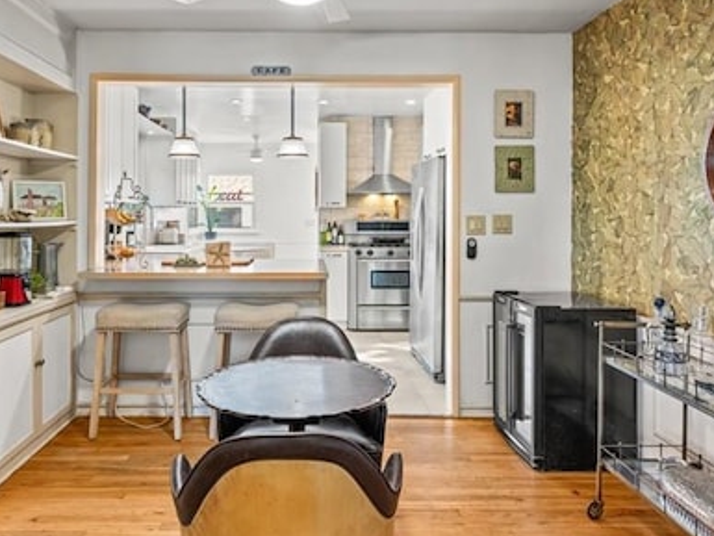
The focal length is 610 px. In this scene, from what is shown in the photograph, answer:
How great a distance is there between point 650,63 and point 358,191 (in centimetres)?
448

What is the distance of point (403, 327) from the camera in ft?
23.2

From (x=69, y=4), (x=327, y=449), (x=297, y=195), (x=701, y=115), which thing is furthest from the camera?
(x=297, y=195)

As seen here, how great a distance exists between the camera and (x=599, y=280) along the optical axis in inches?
147

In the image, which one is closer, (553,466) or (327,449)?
(327,449)

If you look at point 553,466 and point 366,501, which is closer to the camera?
point 366,501

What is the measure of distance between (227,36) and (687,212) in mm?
2825

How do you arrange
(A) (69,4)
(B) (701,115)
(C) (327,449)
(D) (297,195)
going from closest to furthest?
1. (C) (327,449)
2. (B) (701,115)
3. (A) (69,4)
4. (D) (297,195)

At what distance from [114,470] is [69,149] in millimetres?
1999

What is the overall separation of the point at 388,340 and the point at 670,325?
4.15 m

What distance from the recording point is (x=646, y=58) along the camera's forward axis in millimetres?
3164

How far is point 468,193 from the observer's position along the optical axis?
401 centimetres

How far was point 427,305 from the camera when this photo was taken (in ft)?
17.1

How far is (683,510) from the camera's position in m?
2.32

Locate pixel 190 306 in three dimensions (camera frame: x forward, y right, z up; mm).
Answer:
(3952, -1095, -249)

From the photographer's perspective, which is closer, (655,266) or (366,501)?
(366,501)

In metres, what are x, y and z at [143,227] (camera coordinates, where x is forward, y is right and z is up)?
(6.29, -2.25, 0.43)

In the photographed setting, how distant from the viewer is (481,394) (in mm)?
4129

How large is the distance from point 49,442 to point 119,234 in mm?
1611

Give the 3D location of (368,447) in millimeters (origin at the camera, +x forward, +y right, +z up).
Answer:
(2411, 38, -689)

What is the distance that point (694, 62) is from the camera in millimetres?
2773

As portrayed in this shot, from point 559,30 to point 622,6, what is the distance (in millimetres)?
566

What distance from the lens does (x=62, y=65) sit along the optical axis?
11.7 feet
